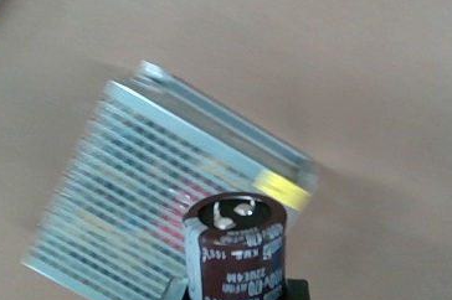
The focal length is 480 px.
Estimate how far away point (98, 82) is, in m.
0.253
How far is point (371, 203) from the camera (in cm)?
26.1
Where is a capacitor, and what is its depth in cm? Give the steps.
Location: (235, 285)
Edge pixels: (186, 282), (284, 282)
Size in the image = 284 - 186 = 98 px
Real size ≈ 2.9 cm
Depth = focal length · real size / size in the image = 480 · 2.9 / 98 = 14.2 cm
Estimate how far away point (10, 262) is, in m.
0.285
